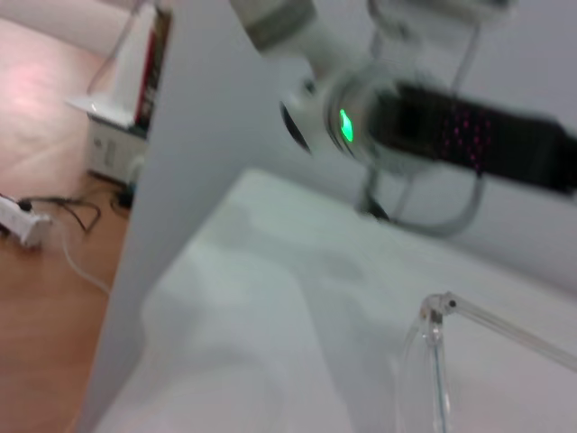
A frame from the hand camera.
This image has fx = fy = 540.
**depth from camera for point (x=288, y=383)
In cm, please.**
About 40.5 centimetres.

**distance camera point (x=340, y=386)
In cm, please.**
About 42.4 centimetres from the camera.

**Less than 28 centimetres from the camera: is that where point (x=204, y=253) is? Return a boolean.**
False

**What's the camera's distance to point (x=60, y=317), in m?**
1.445 metres from the camera.

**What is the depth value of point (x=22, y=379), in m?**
Around 1.237 metres.

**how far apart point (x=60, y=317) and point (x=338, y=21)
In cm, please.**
About 111.9 centimetres apart.

